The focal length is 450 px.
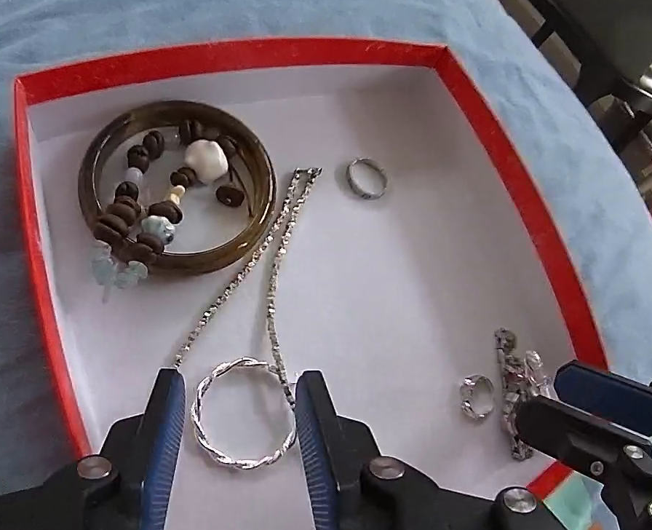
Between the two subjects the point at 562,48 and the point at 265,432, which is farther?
the point at 562,48

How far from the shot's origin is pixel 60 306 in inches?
5.17

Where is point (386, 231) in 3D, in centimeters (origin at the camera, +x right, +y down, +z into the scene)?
(2.7, -1.5, 19.8)

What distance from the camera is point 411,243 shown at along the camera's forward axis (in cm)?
20.1

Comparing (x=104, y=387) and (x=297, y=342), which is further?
(x=297, y=342)

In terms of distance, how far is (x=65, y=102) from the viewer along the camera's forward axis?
13.8cm

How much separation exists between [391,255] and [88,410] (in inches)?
5.33

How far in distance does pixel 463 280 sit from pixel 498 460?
85 millimetres

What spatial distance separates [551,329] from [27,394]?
223 mm

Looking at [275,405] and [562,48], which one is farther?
[562,48]

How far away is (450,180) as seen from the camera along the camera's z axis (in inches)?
8.89

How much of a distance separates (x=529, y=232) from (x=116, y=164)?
18.6cm

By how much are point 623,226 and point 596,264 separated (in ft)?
0.241

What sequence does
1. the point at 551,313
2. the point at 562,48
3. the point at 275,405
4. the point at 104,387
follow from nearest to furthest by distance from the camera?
the point at 104,387, the point at 275,405, the point at 551,313, the point at 562,48

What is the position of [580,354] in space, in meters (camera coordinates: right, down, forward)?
(0.124, 0.041, 0.188)

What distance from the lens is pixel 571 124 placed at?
1.033 feet

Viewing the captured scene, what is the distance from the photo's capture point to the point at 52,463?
11.0 centimetres

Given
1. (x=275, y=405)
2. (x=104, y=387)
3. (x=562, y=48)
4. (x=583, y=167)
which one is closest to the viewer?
(x=104, y=387)

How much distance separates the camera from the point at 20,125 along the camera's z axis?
0.115 metres

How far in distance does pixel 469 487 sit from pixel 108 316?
16.2 centimetres

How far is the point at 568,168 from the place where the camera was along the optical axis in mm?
275

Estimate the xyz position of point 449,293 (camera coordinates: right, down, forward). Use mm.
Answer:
(57, 13, 199)

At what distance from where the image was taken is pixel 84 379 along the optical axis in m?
0.128
